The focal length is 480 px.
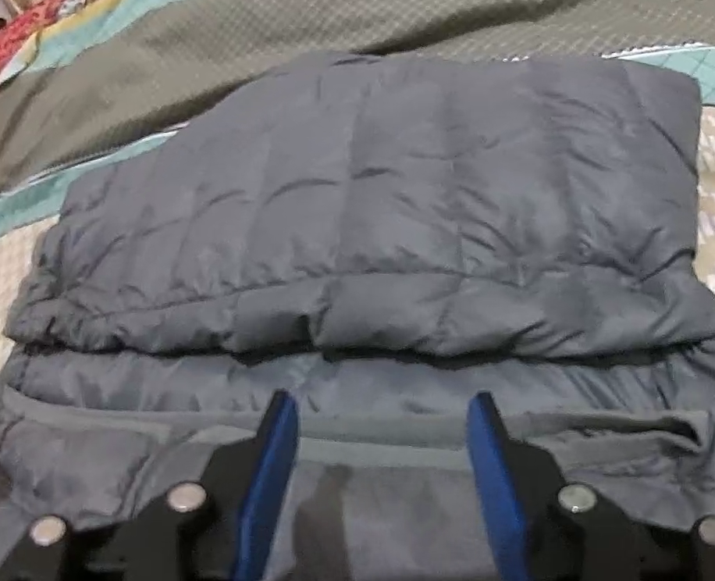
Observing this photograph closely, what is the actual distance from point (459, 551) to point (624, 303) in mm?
109

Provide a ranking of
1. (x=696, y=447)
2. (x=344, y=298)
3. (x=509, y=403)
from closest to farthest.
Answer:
1. (x=696, y=447)
2. (x=509, y=403)
3. (x=344, y=298)

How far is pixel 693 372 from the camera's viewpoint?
0.469ft

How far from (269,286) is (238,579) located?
16.4cm

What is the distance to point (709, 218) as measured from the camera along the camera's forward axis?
7.62 inches

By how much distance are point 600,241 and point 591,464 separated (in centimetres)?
9.3

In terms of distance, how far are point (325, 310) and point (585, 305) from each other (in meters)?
0.105

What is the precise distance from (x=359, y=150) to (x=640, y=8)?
372mm

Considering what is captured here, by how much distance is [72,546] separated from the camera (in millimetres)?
64

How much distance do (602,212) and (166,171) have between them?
29.6 centimetres

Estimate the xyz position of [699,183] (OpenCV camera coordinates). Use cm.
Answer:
(18.7, -6.0, 21.1)

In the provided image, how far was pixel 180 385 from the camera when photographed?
0.230 metres

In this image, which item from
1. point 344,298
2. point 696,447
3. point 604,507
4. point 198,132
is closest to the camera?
point 604,507

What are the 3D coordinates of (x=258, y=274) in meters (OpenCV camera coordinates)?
(-0.047, -0.008, 0.226)

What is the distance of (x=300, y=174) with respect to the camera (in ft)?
0.840

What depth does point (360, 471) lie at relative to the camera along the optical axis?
0.540 ft

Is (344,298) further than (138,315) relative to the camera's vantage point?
No

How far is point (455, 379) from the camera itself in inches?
6.90

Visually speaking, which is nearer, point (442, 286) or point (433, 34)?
point (442, 286)

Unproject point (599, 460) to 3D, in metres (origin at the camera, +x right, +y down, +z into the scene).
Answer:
(0.079, 0.056, 0.137)

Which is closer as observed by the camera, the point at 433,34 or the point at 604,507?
the point at 604,507

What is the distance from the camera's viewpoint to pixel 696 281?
0.525 ft

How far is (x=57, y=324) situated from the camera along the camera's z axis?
11.04 inches
